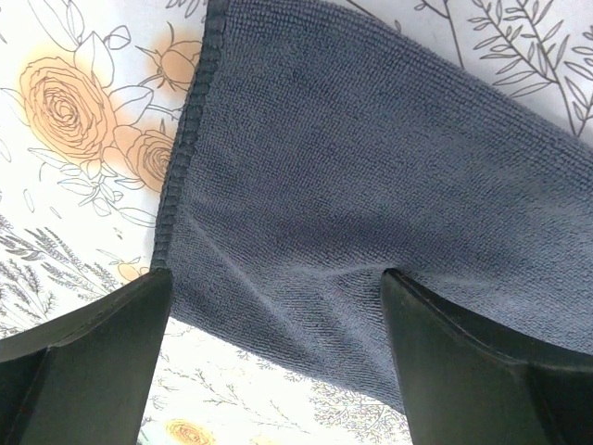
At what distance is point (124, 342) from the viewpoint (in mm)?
104

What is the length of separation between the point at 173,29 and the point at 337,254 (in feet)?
0.30

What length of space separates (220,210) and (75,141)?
66mm

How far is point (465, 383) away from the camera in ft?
0.28

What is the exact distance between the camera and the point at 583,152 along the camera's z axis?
11.1 cm

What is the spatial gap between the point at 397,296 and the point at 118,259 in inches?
5.08

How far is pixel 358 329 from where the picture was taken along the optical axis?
6.56 inches

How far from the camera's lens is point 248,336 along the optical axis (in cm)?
17.8

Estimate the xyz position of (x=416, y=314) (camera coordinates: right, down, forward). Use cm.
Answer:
(3.4, 2.6, 11.3)

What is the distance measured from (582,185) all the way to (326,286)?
0.09m

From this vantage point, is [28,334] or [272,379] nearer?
[28,334]

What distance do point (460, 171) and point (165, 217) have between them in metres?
0.11

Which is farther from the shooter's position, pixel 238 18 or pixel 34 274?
pixel 34 274

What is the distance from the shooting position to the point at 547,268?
0.435 feet

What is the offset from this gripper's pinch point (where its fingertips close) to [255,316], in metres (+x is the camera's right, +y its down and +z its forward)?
(-0.010, 0.020, 0.023)

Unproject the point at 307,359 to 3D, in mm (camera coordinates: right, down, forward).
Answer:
(5, 62, 179)

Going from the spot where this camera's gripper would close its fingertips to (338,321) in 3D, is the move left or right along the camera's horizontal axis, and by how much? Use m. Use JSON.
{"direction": "right", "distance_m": 0.025}

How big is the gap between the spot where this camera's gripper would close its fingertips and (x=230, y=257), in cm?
2.0

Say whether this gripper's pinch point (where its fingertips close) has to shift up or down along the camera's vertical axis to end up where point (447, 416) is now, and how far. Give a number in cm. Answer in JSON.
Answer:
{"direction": "down", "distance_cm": 2.4}

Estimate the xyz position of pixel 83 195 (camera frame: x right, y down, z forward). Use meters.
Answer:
(-0.092, -0.012, 0.168)

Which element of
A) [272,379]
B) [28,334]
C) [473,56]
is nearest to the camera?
[28,334]

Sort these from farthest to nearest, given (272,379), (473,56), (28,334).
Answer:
1. (272,379)
2. (473,56)
3. (28,334)

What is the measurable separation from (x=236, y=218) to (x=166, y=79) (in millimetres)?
53

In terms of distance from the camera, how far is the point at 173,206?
14.9 centimetres

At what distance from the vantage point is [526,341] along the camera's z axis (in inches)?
3.28

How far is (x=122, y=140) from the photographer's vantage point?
14.8cm
